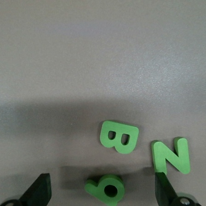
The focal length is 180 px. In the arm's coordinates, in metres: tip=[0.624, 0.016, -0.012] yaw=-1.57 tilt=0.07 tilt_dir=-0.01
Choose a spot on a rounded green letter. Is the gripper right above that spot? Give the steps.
Rounded green letter: pixel (106, 189)
Where the gripper would land: (103, 176)
Gap right in the picture ≈ 0.002 m
Gap up in the picture ≈ -0.010 m
Picture right, in the arm's axes = (cos(yaw), sin(yaw)) = (cos(-1.57), sin(-1.57)) = (0.001, -1.000)
Picture up, in the arm's axes = (-sin(yaw), cos(yaw)) = (1.000, 0.001)
Move = gap right * picture right + gap up * picture up = 0.002 * (0.001, -1.000) + (-0.010) * (1.000, 0.001) = (-0.010, -0.002) m
New position = tip + move = (0.624, 0.016) + (-0.010, -0.002) = (0.614, 0.014) m
Distance to move = sqrt((-0.010)^2 + (-0.002)^2) = 0.010 m
Lined up (within 0.02 m)? 0.010 < 0.02, so yes
